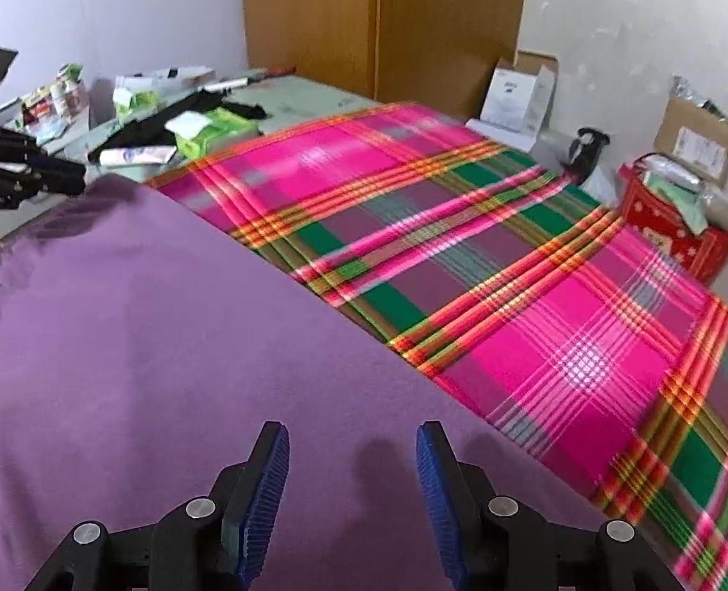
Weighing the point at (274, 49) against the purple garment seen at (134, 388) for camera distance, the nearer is the purple garment seen at (134, 388).
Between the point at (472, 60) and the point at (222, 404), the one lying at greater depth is the point at (472, 60).
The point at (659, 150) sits 27.5 inches from the camera.
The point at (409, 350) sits 8.1 inches from the camera.
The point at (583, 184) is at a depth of 37.6 inches.
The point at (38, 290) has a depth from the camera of 8.4 inches.
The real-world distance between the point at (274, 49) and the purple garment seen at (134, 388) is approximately 51.5 inches.
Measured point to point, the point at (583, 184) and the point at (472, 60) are 18.5 inches apart.
